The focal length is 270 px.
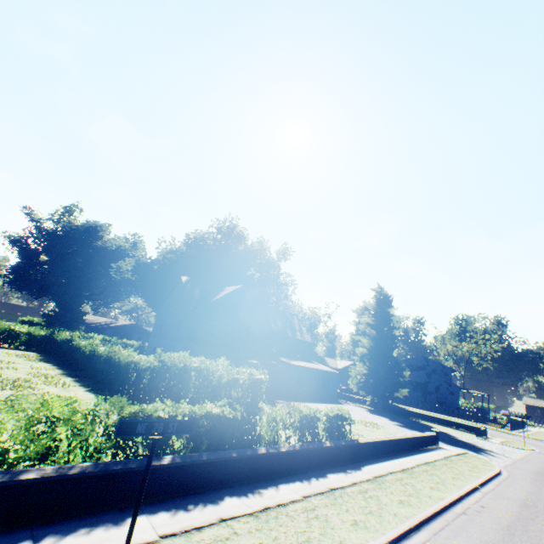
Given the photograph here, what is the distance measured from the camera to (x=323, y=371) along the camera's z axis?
34.3 metres

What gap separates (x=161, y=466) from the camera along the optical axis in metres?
6.21

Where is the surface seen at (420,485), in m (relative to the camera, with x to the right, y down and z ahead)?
(5.37, 7.74, 9.85)

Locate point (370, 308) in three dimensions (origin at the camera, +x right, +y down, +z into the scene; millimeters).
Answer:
(13783, 5072, 38188)

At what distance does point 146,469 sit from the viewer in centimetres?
320

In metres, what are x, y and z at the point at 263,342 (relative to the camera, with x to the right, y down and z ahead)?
(-1.14, 8.93, 34.66)

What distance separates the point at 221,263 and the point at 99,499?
152ft

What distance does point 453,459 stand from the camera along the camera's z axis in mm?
14742

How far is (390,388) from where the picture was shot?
33.0 metres

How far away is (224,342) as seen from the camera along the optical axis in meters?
30.8

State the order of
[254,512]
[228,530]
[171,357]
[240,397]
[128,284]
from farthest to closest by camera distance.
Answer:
[128,284], [171,357], [240,397], [254,512], [228,530]

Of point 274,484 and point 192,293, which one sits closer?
point 274,484

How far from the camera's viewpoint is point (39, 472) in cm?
489

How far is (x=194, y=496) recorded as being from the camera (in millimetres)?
6402

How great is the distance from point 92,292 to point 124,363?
187ft

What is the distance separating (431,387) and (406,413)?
70.6ft

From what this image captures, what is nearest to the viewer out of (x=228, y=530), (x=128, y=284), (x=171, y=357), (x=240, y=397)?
(x=228, y=530)

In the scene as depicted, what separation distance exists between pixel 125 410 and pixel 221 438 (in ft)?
9.66

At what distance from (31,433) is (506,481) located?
61.5 ft

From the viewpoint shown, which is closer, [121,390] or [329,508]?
[329,508]

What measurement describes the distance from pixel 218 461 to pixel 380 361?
32.5 metres

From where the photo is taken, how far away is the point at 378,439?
12867 mm

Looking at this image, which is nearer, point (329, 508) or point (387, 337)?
point (329, 508)
